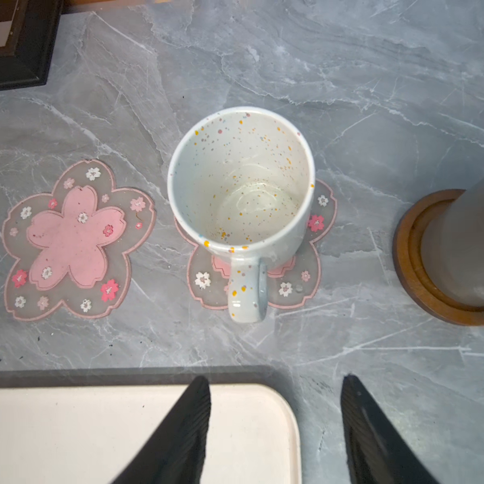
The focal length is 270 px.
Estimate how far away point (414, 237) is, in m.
0.234
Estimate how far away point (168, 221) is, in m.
0.265
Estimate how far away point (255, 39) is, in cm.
32.2
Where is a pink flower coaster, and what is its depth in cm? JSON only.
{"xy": [72, 230], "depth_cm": 26.8}
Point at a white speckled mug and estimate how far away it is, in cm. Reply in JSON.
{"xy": [242, 177], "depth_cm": 24.5}
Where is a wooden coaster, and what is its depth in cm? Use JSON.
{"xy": [438, 305], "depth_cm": 21.6}
